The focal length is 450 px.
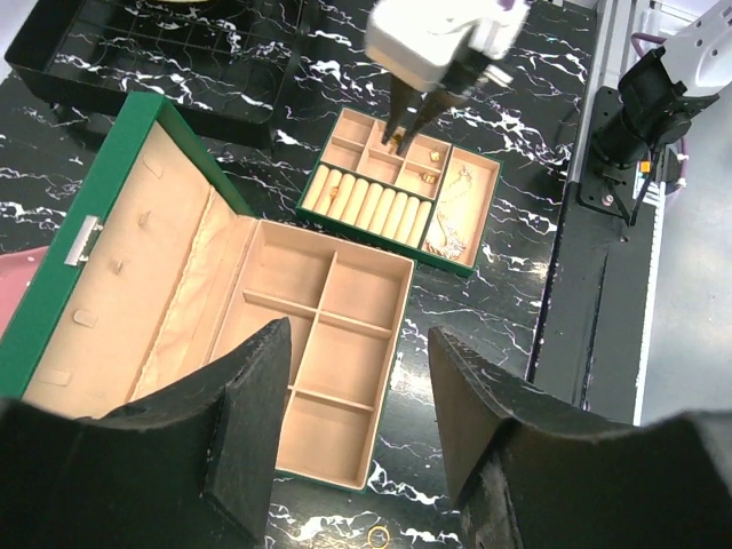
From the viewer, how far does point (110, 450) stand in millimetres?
46

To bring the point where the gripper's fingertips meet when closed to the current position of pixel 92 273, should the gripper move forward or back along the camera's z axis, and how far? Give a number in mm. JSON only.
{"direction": "forward", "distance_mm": 142}

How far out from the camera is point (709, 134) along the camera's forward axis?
2.093ft

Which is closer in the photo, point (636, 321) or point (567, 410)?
point (567, 410)

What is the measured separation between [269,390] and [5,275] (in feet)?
1.603

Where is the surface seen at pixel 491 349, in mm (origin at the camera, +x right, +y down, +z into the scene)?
(140, 80, 504)

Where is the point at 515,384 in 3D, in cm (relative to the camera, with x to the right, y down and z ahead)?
(3.1, 2.2, 9.3)

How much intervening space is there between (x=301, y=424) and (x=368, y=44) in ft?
1.182

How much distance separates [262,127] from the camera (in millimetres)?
486

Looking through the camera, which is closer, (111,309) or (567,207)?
(111,309)

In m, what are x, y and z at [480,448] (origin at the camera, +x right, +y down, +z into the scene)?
(0.021, 0.032, 0.083)

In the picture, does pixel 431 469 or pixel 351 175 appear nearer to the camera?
pixel 431 469

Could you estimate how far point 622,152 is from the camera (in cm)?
56.4

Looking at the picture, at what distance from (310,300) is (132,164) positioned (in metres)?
0.245

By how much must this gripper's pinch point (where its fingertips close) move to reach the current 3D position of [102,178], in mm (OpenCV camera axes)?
(-165, -82, 129)

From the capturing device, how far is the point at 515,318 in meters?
0.518

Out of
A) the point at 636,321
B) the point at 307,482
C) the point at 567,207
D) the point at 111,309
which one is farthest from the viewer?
the point at 567,207

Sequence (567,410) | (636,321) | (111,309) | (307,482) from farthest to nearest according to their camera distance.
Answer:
(636,321), (307,482), (111,309), (567,410)

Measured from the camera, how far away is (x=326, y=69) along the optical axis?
0.596m

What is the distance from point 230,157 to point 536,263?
395 millimetres

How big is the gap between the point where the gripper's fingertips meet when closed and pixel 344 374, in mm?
333

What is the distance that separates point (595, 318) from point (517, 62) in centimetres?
38.1

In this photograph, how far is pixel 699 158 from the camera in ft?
2.039

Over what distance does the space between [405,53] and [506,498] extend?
19.0cm

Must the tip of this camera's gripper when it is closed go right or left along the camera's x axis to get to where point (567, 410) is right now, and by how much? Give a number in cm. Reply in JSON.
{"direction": "right", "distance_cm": 3.8}

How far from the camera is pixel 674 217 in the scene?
1.918ft

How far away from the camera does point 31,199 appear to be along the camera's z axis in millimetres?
496
